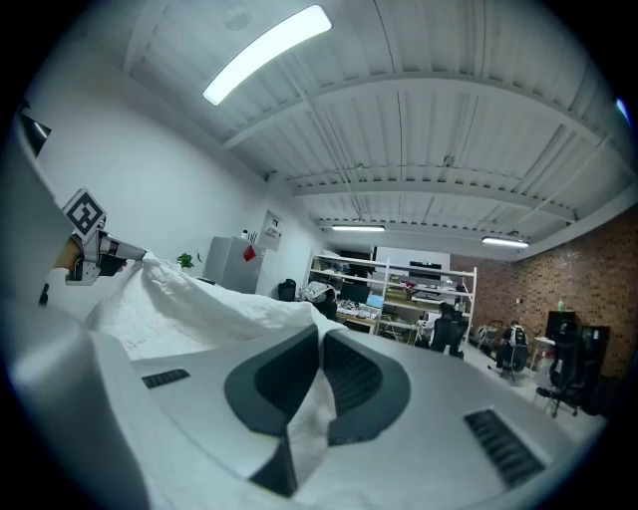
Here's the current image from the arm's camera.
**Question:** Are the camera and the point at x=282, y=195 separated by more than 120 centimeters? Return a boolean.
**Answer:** true

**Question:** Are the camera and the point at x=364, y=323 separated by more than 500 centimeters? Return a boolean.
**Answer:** false

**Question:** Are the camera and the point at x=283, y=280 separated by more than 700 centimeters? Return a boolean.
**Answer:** false

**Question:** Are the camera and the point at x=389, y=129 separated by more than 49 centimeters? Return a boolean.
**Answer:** true

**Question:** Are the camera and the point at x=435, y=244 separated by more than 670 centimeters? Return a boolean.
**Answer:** false

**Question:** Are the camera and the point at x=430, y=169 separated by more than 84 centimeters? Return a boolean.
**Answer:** true

